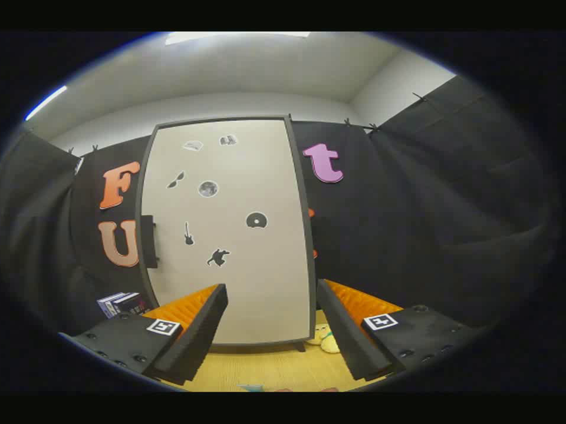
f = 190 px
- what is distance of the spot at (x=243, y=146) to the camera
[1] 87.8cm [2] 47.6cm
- 2
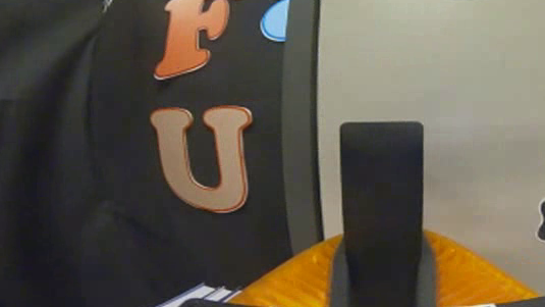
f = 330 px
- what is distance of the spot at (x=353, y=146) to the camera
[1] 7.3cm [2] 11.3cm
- 2
